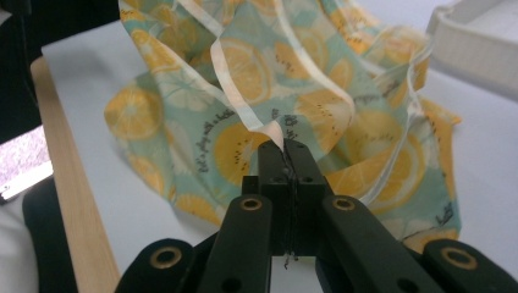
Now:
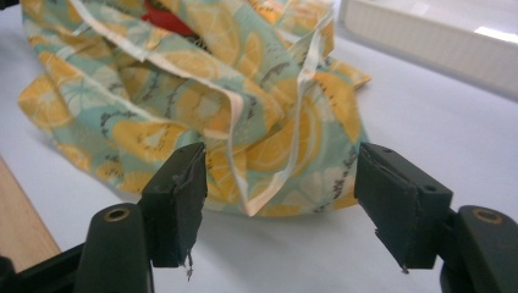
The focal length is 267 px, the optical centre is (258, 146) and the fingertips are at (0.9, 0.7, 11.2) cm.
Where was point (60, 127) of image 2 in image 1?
[136, 140]
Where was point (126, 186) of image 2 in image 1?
[182, 206]
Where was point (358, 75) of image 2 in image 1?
[446, 115]
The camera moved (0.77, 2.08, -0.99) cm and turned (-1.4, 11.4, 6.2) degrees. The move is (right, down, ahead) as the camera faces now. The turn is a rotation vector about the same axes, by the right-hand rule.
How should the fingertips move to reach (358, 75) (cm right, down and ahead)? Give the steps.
In image 1: (446, 115)
Lens distortion: small
Without the rotation = (446, 115) rotated by (1.4, -11.4, -6.2) degrees = (372, 97)
Disparity in y = 97 - 75 = 22 px
Pixels from centre = 97 - 146 = -49 px
Depth = (focal length · move down - pixels from centre · move ahead) / disparity = (267 · 2.08 - (-49) · (-0.99)) / 22 = (555.36 - 48.51) / 22 = 506.85 / 22 = 23.0 cm
Right of the camera = (x - centre x) · depth / focal length = (358 - 258) · 23.0 / 267 = 8.6 cm
Down from the camera = (y - centre y) · depth / focal length = (75 - 146) · 23.0 / 267 = -6.1 cm
From the fingertips = (right, down, depth) - fingertips = (8.6, -6.1, 23.0) - (0.9, 0.7, 11.2) = (7.7, -6.8, 11.8) cm
Between the fingers? no
